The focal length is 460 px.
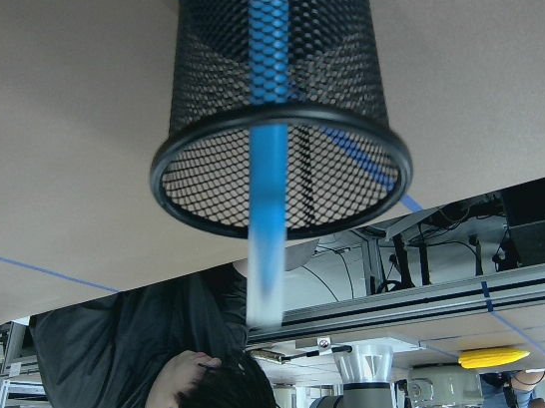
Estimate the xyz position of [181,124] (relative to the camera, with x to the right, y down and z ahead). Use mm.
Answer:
(-30, -26, 149)

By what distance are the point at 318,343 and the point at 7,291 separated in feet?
2.40

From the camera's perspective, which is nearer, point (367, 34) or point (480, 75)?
point (367, 34)

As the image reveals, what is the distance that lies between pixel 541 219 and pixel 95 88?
135.1 centimetres

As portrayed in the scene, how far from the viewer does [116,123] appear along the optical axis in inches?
11.30

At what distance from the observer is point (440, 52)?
242 mm

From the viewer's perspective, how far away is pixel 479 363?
1.33m

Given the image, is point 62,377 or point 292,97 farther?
point 62,377

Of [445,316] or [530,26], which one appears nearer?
[530,26]

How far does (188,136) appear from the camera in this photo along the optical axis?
0.434 feet

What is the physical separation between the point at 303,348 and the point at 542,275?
56.7 centimetres

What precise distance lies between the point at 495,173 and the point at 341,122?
0.889ft

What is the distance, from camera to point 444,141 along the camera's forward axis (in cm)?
31.6

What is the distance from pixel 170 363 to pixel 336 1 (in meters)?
0.87

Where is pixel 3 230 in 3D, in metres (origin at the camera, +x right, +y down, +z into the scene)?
(-0.256, 0.026, 0.432)

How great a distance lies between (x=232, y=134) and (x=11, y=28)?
12.3 centimetres

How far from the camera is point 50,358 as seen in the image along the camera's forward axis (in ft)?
2.67

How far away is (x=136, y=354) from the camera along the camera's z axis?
89.1 cm

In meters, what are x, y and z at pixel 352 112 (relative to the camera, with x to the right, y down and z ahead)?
(0.023, -0.026, 0.131)

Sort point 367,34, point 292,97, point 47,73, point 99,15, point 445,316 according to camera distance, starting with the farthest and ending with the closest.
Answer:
point 445,316 > point 47,73 > point 99,15 > point 367,34 > point 292,97

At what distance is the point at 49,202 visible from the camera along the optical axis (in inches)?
15.00

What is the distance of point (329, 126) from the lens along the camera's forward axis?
5.15 inches

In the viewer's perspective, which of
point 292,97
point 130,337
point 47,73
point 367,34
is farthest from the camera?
point 130,337
